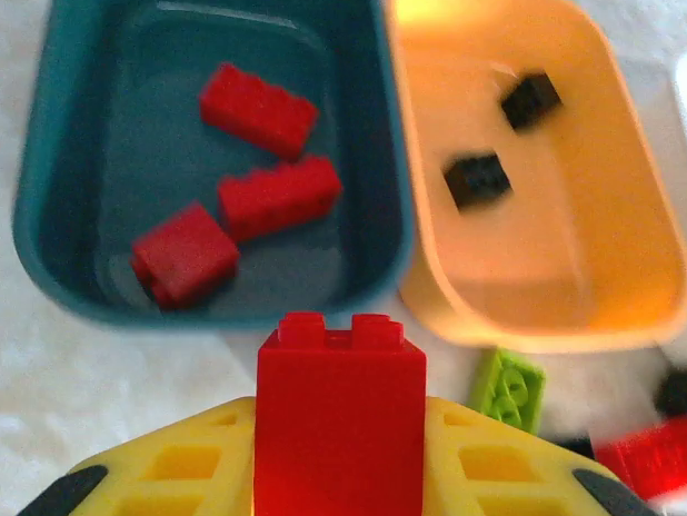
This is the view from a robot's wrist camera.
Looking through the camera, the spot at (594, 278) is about 293 mm away.
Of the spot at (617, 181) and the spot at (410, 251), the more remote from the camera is the spot at (617, 181).
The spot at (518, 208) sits 308 mm from the camera.
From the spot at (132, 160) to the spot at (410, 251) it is 167 mm.
